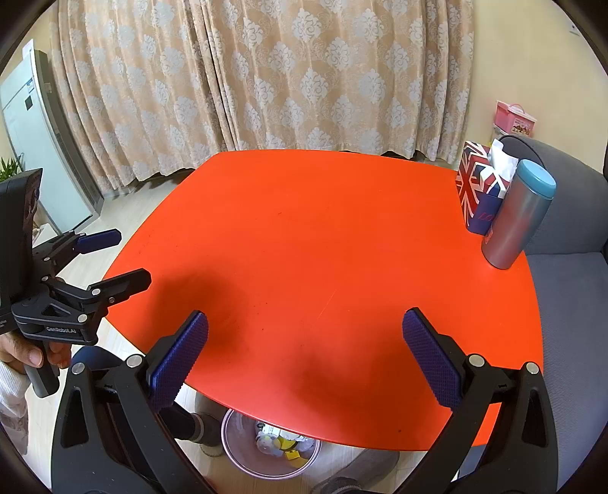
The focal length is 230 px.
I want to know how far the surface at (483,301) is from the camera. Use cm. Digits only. 23.4
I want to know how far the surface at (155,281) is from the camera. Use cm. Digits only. 31.4
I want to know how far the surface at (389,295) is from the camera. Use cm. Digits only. 26.5
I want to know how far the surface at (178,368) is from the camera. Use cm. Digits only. 7.5
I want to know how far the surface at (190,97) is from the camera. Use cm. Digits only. 97.2
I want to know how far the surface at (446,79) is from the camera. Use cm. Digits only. 74.7
